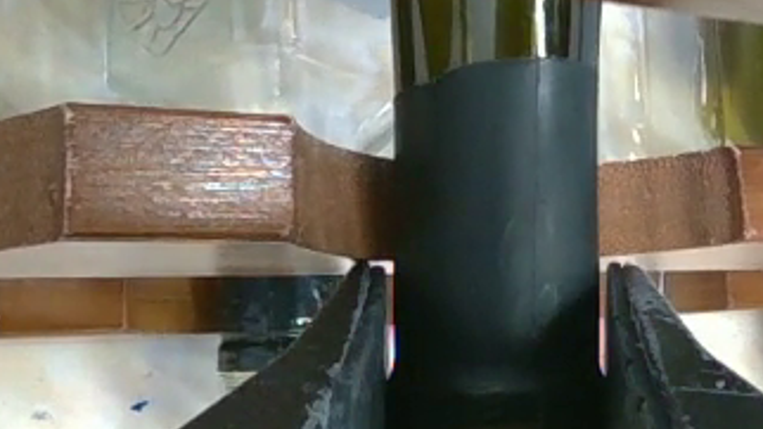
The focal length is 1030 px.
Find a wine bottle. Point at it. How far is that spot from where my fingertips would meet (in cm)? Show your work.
Where the fingertips would meet: at (502, 292), depth ≈ 14.9 cm
Wine bottle: at (496, 385), depth ≈ 12.7 cm
Forward = object depth - fingertip depth = 12.7 - 14.9 = -2.2 cm
Right of the fingertips ≈ -0.1 cm
Down from the fingertips ≈ 0.9 cm
Straight-line distance = √(forward² + right² + down²) = √((-2.2)² + (-0.1)² + 0.9²) = 2.4 cm
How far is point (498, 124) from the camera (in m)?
0.131
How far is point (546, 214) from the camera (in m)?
0.131
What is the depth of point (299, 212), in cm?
12.3
